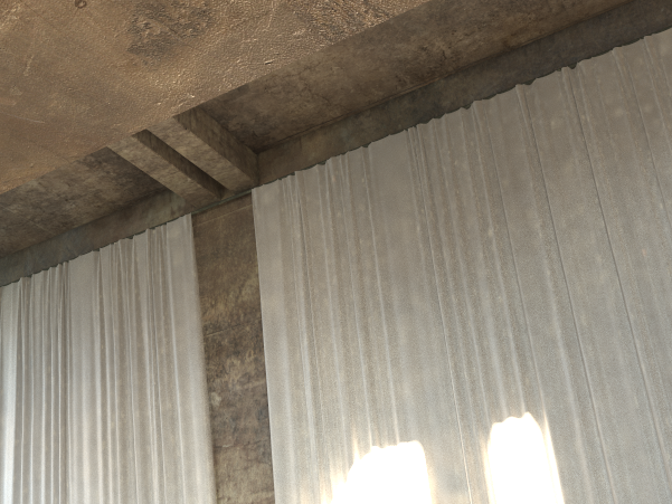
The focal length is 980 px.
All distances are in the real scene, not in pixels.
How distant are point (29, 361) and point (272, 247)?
4.68 m

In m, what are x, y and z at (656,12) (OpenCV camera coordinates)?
(3.88, -2.89, 12.65)

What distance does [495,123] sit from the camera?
42.5 ft

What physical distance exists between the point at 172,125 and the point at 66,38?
30.4ft

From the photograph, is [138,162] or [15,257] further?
[15,257]

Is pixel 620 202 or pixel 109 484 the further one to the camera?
pixel 109 484

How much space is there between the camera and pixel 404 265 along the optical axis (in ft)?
42.0

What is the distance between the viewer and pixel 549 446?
11150 mm

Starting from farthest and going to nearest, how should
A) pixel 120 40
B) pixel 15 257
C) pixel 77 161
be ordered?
1. pixel 15 257
2. pixel 77 161
3. pixel 120 40

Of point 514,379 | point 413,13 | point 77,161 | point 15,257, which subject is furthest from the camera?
point 15,257

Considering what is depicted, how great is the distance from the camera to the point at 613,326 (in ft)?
36.9

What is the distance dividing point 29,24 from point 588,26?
1040 cm

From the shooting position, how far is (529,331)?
460 inches

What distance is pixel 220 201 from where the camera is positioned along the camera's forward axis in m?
14.7

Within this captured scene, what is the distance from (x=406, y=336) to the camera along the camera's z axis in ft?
40.7

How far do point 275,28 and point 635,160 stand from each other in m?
8.70

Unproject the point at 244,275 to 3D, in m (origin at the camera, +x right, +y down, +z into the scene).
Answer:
(-1.33, 0.34, 14.18)

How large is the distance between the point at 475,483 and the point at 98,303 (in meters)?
6.77

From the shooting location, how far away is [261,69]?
422cm

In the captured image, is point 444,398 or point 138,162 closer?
point 444,398

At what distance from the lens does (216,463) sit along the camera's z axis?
13244 mm

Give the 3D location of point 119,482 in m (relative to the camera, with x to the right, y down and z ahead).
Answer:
(-3.08, 3.28, 13.62)

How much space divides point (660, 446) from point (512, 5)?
221 inches
